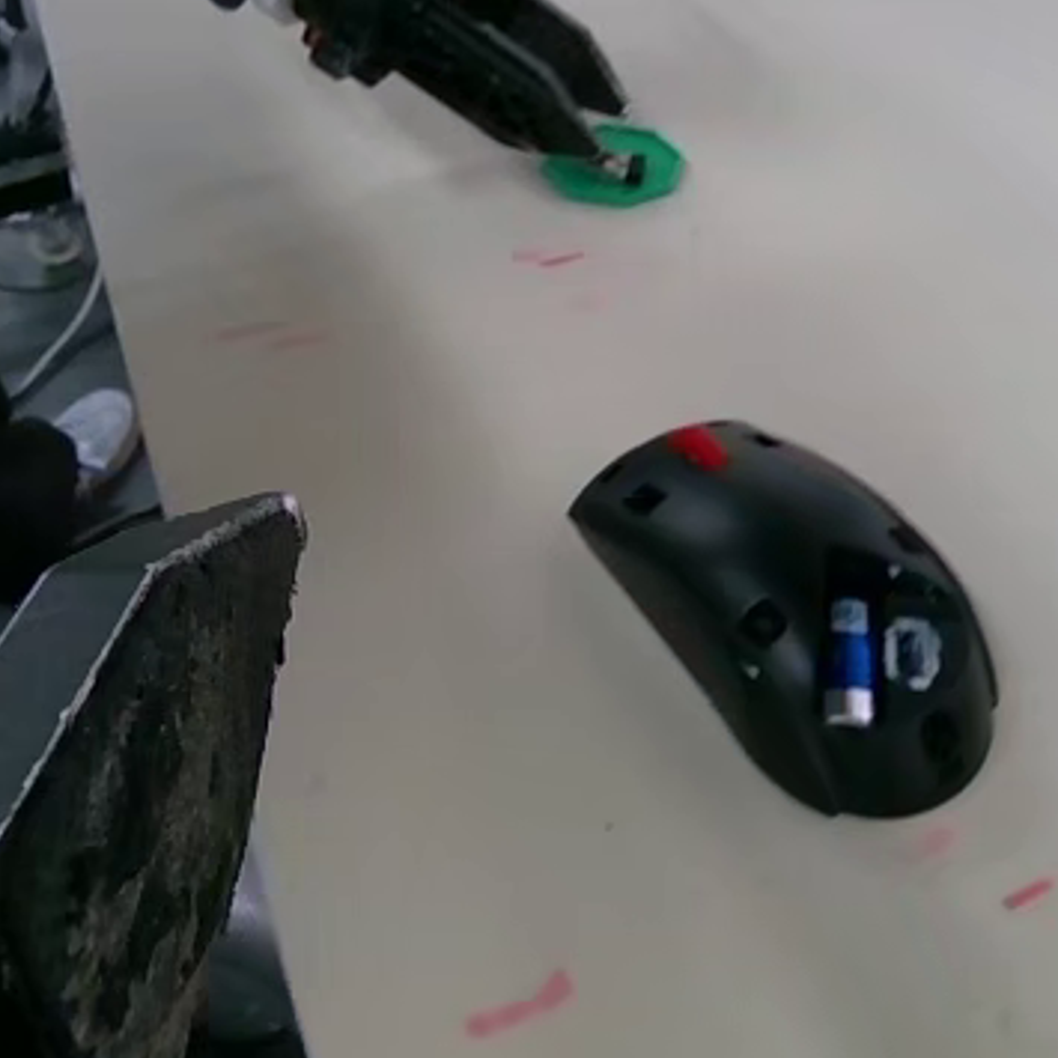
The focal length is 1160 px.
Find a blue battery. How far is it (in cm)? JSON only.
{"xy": [850, 642], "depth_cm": 22.4}
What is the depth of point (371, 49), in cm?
35.4
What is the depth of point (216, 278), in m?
0.357
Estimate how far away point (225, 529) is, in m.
0.087
